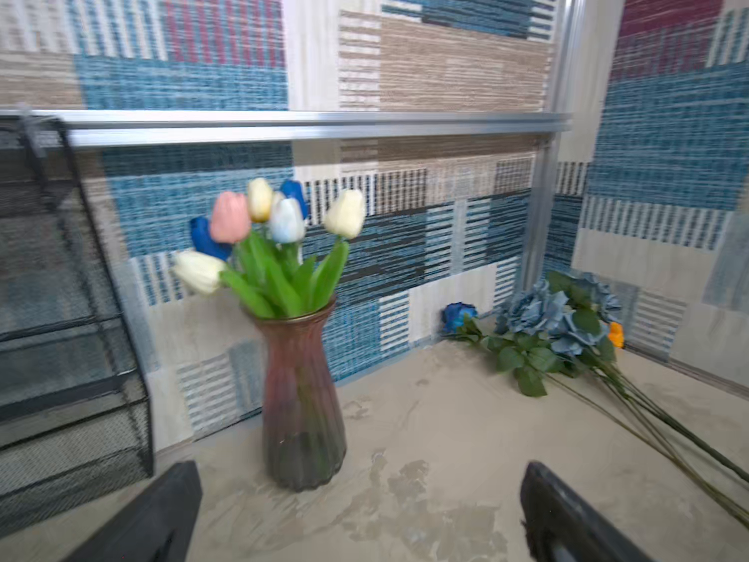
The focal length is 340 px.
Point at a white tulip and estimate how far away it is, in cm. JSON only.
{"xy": [343, 221], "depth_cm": 30.5}
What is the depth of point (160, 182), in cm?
38.8
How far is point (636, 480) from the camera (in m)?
0.391
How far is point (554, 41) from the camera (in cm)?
63.9
